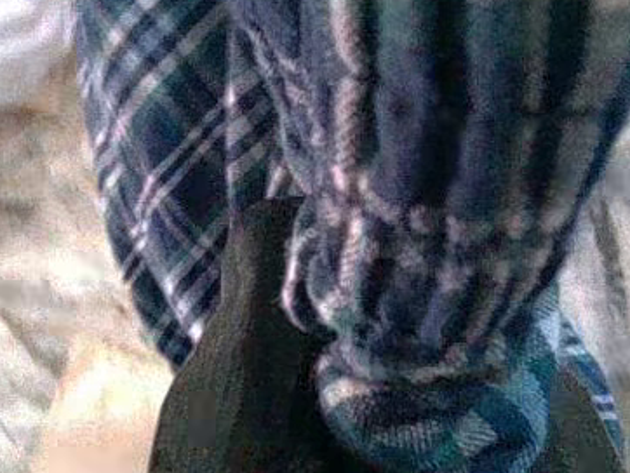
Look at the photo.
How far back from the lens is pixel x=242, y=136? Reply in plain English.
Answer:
Close to 0.103 meters.
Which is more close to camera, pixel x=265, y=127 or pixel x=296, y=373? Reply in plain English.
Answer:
The closer one is pixel x=296, y=373.
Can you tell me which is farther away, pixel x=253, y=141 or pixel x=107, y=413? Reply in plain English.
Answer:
That's pixel x=107, y=413.
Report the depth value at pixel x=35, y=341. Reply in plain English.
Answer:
Roughly 0.900 meters from the viewpoint.
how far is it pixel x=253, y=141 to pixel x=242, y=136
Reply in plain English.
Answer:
I get 0.002 meters.
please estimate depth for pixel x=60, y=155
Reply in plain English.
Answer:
Pixel x=60, y=155 sits about 0.937 meters away.
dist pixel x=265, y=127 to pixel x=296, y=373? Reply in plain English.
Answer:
Straight line: 0.048 meters.
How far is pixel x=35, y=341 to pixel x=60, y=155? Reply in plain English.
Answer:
Approximately 0.245 meters.
